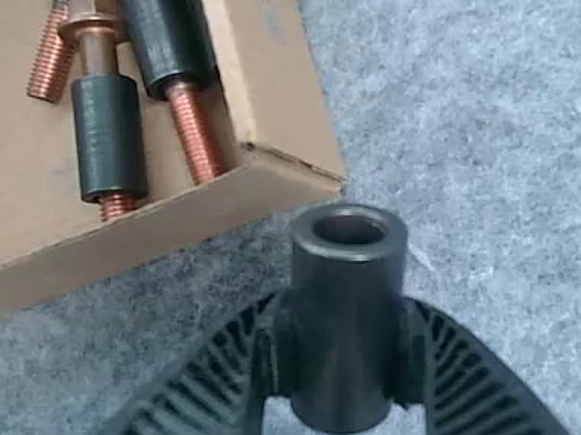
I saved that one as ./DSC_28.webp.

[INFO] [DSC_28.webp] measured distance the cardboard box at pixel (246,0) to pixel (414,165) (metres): 0.059
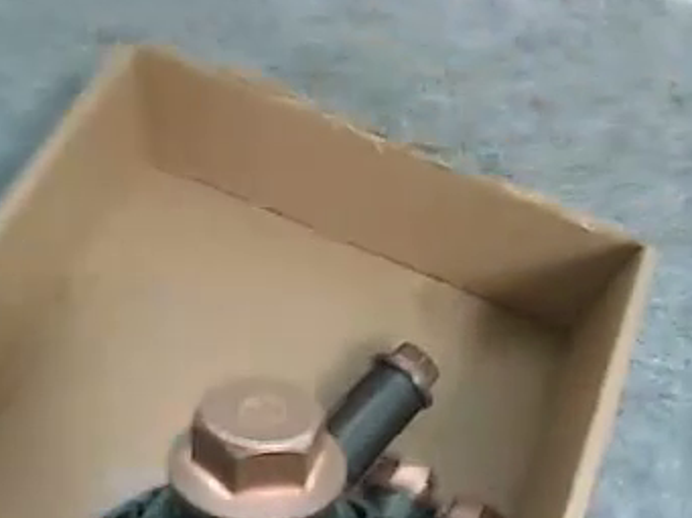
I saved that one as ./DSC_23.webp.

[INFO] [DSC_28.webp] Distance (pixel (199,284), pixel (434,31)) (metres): 0.095
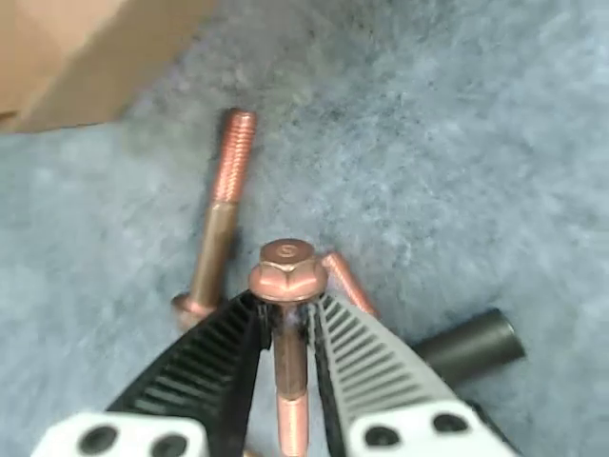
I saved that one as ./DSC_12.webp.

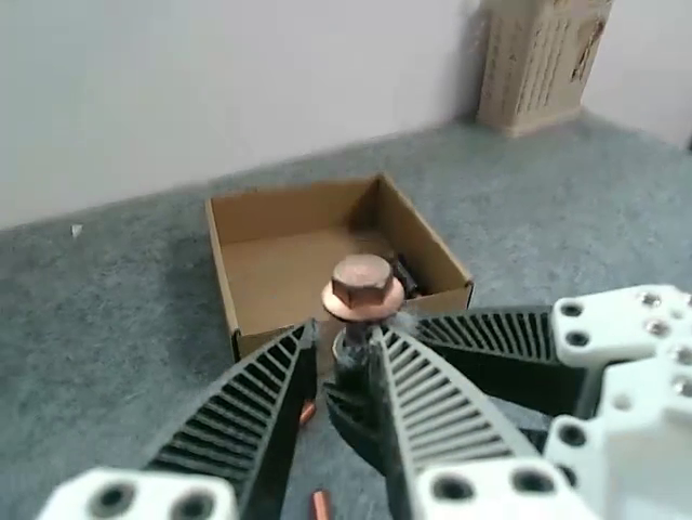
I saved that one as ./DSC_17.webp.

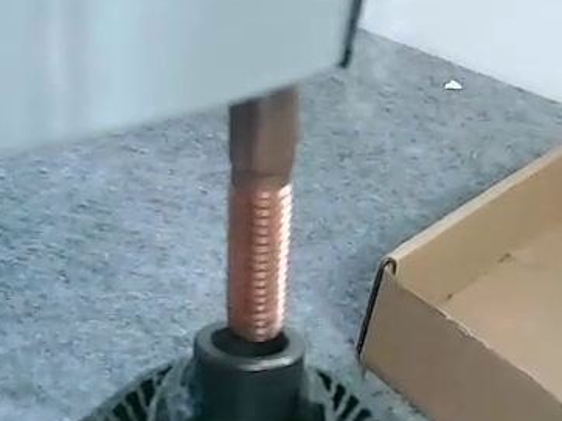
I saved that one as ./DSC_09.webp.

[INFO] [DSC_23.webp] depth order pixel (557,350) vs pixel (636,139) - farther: pixel (636,139)
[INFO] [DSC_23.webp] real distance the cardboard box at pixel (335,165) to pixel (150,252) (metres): 0.062
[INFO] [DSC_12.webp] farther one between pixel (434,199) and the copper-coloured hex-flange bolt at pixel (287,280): pixel (434,199)
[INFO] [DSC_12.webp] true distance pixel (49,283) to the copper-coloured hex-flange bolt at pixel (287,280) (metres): 0.099
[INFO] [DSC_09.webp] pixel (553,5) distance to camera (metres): 0.421
